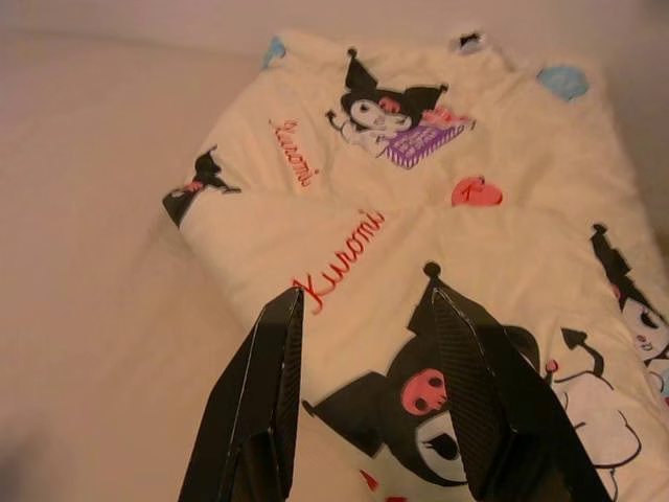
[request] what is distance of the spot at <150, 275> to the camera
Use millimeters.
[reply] In this image, the depth of the spot at <150, 275> is roughly 545 mm.
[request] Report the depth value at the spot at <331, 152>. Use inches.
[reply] From the viewpoint of this photo, the spot at <331, 152> is 25.8 in away.
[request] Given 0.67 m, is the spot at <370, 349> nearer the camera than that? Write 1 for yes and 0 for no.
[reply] 1
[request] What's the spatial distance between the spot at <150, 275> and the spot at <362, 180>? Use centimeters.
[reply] The spot at <362, 180> lies at a distance from the spot at <150, 275> of about 31.8 cm.
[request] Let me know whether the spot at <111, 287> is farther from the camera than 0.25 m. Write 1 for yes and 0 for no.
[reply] 1
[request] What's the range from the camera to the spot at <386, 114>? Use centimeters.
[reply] The depth of the spot at <386, 114> is 73.4 cm.
